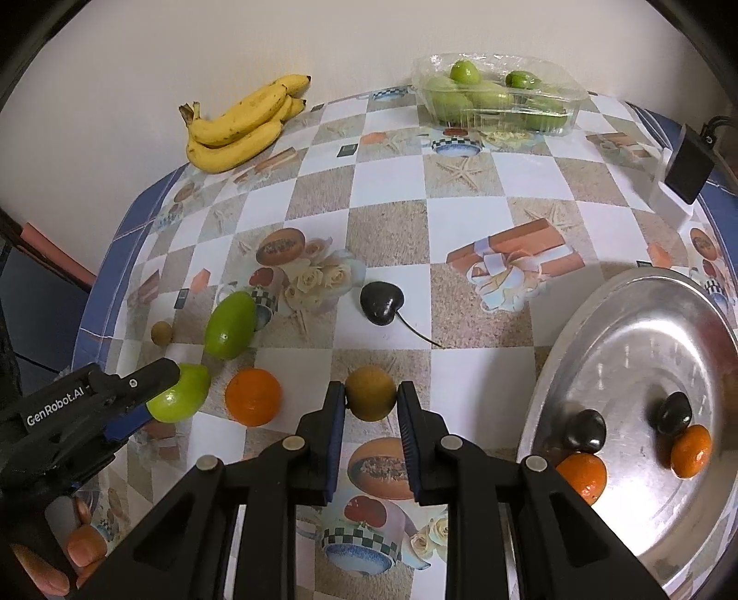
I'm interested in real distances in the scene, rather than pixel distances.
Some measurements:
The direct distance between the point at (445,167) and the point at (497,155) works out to 0.056 m.
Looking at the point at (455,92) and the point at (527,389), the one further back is the point at (455,92).
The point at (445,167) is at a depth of 0.225 m.
